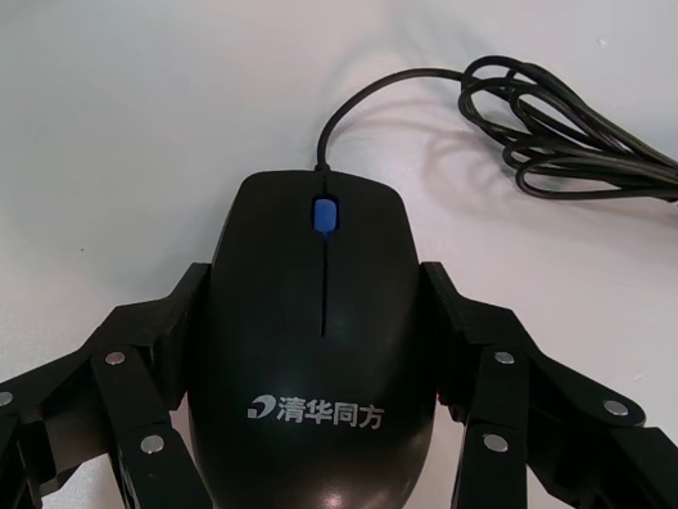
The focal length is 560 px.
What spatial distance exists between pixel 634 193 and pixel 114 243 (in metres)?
0.173

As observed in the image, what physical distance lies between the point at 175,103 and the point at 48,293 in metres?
0.086

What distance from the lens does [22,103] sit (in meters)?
0.192

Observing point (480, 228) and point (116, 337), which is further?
point (480, 228)

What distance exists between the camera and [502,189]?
214mm

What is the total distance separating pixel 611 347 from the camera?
0.190m

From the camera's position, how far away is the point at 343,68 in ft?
0.759

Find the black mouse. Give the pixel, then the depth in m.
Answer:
(320, 364), 0.126 m

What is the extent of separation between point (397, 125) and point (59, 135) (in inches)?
4.92

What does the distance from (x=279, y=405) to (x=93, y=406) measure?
0.126ft

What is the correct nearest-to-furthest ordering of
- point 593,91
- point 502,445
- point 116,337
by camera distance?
point 502,445
point 116,337
point 593,91

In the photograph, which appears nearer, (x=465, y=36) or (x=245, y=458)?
(x=245, y=458)

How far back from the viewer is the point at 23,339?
0.154m

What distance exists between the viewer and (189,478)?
0.256 ft

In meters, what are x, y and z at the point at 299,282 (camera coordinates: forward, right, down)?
(0.138, -0.010, 0.007)

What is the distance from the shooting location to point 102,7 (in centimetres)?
22.2

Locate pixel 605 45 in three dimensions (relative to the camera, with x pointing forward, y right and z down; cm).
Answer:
(26.6, 11.9, -9.4)

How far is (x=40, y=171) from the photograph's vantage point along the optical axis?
180 millimetres
